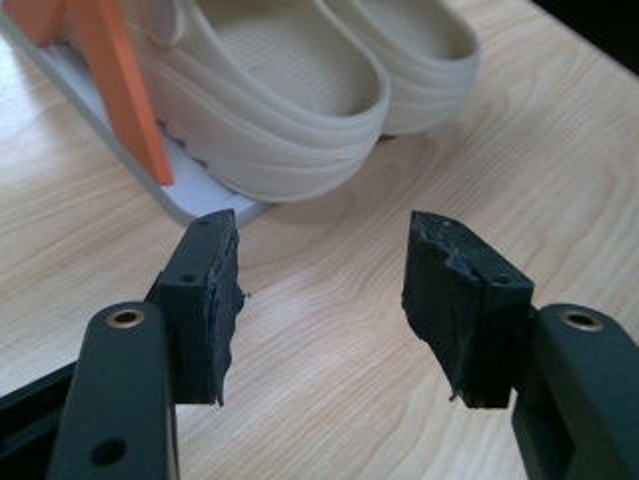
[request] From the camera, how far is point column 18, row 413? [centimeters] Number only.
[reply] 6
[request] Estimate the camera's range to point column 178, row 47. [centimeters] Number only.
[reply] 18
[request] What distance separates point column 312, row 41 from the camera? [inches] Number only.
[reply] 9
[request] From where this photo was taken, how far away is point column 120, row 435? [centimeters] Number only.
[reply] 5
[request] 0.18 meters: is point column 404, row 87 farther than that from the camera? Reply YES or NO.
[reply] YES
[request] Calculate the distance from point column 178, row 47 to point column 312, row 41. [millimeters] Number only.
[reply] 73
